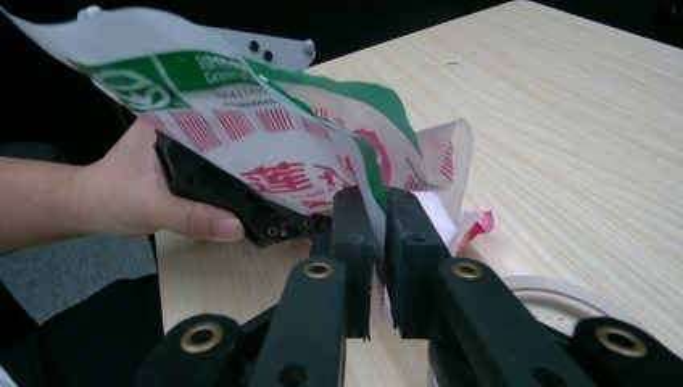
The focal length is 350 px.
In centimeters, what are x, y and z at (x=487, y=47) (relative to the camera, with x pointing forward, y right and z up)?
(46.0, 19.3, 19.2)

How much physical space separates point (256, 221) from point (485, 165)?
0.703ft

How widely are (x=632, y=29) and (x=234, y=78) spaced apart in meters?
1.660

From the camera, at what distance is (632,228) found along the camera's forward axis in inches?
9.88

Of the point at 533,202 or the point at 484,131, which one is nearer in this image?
the point at 533,202

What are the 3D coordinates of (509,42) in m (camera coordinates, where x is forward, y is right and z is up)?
(0.461, 0.224, 0.199)

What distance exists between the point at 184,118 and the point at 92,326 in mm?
275

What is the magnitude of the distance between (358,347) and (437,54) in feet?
1.282

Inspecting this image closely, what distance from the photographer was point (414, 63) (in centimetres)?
45.3

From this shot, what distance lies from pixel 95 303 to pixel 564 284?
0.360 metres

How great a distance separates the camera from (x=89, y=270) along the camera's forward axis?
1.067 m

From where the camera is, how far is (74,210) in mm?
218

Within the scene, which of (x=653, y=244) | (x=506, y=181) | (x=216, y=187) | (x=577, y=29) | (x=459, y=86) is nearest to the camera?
(x=216, y=187)

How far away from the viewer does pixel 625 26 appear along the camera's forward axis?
4.098 ft

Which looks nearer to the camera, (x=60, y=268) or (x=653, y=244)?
(x=653, y=244)

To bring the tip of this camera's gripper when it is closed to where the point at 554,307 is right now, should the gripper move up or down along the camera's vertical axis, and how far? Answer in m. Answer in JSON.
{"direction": "down", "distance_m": 0.037}

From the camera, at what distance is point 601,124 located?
0.330 meters

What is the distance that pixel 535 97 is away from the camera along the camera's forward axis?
0.372 metres

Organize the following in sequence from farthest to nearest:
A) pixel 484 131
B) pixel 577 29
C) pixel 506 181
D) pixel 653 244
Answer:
pixel 577 29 > pixel 484 131 > pixel 506 181 > pixel 653 244

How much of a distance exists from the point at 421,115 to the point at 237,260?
238 mm

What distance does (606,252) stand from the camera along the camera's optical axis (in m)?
0.241

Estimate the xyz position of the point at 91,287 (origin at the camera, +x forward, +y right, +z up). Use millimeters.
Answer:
(1025, -737, -279)

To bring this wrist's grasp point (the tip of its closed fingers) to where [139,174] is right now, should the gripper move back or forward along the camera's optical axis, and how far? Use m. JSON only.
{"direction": "forward", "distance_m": 0.084}

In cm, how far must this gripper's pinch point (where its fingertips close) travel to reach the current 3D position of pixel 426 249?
3.9

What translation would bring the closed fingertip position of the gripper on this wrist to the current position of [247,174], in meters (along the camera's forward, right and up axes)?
(0.016, -0.043, 0.013)

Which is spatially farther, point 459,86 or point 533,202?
point 459,86

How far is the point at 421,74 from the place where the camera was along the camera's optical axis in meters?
0.432
